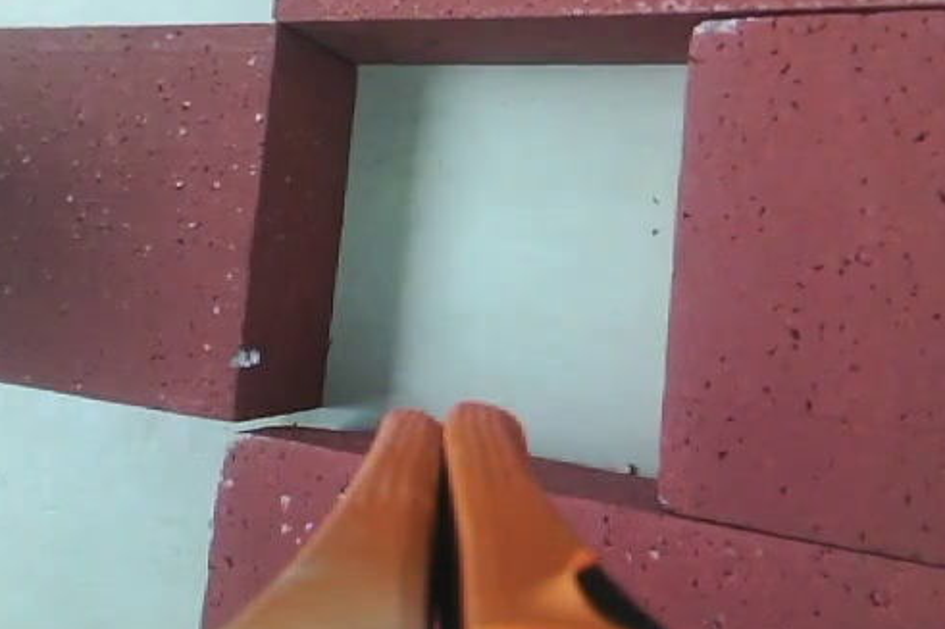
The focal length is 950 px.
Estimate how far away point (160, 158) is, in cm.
29.7
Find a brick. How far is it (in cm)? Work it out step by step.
Location: (83, 210)
Edges: (96, 29), (96, 397)
Span in the image = 397 − 29 = 368 px
Real span ≈ 11.9 cm
Distance = focal length × real span ÷ span in the image = 950 × 11.9 ÷ 368 = 30.7 cm
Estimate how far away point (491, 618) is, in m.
0.073
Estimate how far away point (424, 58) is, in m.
0.304
